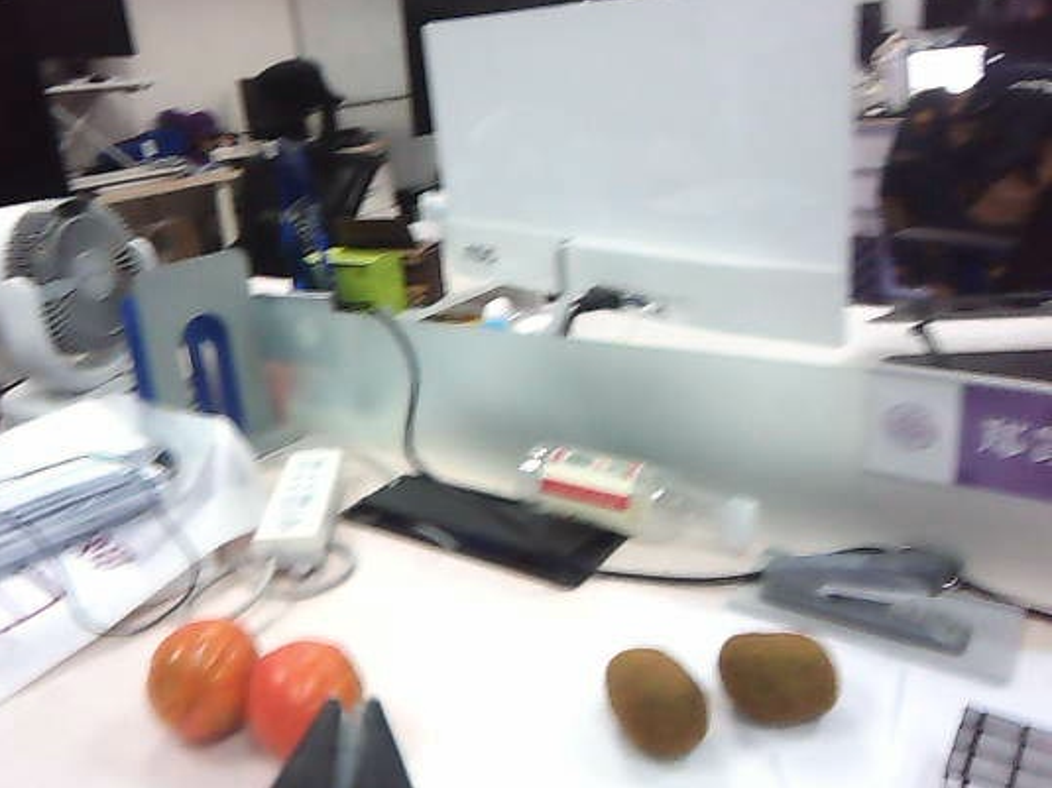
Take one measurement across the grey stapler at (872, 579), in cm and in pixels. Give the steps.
Real size ≈ 5.6 cm
Opposite edges: (861, 627), (880, 551)
Size in the image = √((880 − 861)² + (627 − 551)²) = 78 px
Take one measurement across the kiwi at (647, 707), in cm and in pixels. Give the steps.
Real size ≈ 5.2 cm
Opposite edges: (624, 731), (685, 670)
Size in the image = √((685 − 624)² + (731 − 670)²) = 86 px
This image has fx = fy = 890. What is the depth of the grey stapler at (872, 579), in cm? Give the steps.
Distance = focal length × real size / size in the image = 890 × 5.6 / 78 = 63.9 cm
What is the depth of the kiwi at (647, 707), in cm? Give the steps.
Distance = focal length × real size / size in the image = 890 × 5.2 / 86 = 53.8 cm
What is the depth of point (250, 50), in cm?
508.0
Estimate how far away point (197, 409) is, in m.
1.070
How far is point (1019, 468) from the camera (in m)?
0.620
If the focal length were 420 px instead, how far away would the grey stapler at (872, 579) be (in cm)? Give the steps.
Distance = focal length × real size / size in the image = 420 × 5.6 / 78 = 30.2 cm
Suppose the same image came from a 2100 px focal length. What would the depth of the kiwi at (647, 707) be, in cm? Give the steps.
Distance = focal length × real size / size in the image = 2100 × 5.2 / 86 = 127.0 cm
